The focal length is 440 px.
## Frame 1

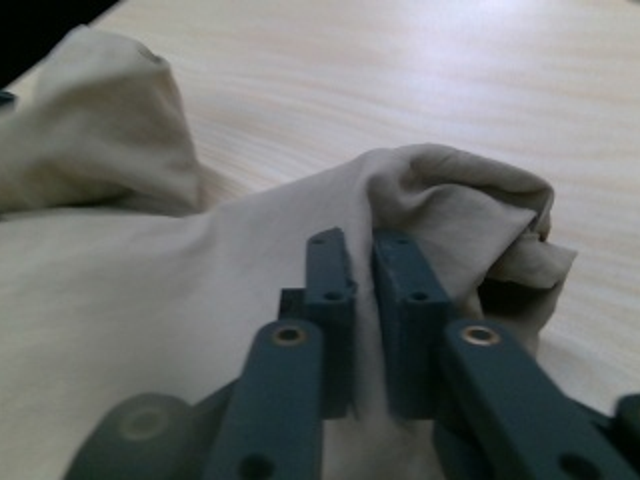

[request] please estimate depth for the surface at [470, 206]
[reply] 118 millimeters
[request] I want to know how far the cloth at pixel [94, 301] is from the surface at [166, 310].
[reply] 36 millimeters
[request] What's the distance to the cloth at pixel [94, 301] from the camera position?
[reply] 183 millimeters
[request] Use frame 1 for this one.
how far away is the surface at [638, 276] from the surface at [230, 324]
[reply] 154 millimeters
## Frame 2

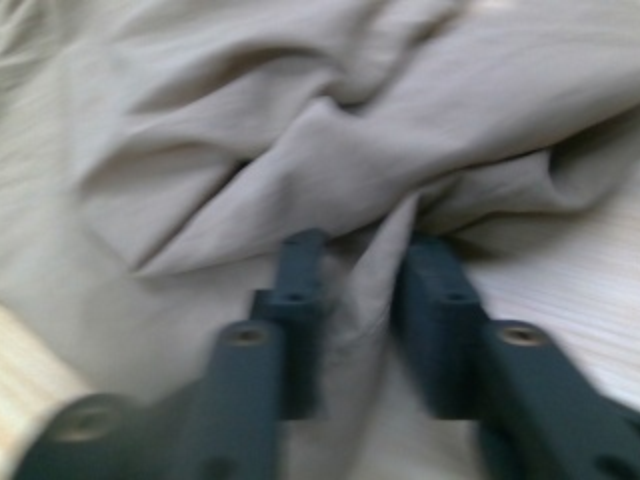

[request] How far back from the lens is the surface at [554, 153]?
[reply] 92 millimeters
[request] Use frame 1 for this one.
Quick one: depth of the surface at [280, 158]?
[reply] 267 millimeters
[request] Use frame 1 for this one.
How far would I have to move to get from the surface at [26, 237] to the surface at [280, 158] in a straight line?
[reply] 142 millimeters
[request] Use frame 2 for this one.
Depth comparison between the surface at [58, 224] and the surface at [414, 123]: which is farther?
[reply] The surface at [58, 224]
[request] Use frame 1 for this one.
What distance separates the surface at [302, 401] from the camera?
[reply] 57 millimeters
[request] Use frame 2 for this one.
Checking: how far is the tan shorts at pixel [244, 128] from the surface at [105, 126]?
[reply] 66 millimeters
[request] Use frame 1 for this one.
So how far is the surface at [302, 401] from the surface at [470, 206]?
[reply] 80 millimeters
